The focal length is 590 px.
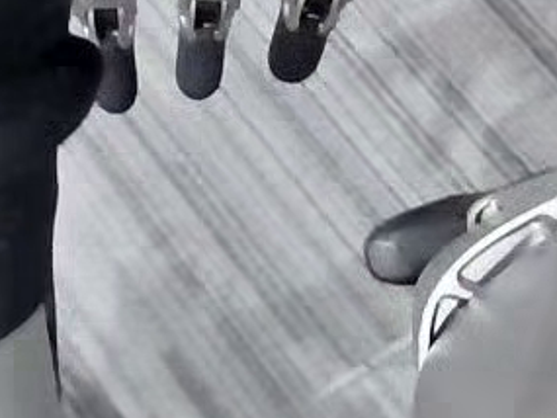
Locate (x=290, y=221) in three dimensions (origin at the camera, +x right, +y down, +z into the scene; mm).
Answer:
(11, 12, 601)

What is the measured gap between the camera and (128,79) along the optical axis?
0.464ft

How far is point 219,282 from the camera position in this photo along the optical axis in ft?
2.03

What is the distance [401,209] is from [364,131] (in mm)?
82

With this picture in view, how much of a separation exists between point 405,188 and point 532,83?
5.75 inches

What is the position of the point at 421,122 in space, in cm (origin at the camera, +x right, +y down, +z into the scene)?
(13.2, -8.3, 58.2)

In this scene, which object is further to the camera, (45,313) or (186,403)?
(186,403)

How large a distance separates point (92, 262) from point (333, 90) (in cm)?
31.6

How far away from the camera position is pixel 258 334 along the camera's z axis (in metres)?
0.62

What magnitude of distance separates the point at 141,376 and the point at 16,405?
60.0 centimetres

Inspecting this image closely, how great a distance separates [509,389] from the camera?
167 millimetres

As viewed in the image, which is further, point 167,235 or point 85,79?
point 167,235

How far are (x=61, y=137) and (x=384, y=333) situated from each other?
562 mm

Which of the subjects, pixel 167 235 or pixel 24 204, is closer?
pixel 24 204

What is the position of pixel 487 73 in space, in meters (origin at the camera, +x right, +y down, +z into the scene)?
(0.190, -0.126, 0.577)

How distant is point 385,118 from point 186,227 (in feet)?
0.74

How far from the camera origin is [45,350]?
68 millimetres

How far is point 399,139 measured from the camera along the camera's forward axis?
584 mm

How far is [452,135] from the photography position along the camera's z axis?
1.902ft

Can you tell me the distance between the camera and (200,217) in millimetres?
611

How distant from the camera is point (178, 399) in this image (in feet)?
2.06
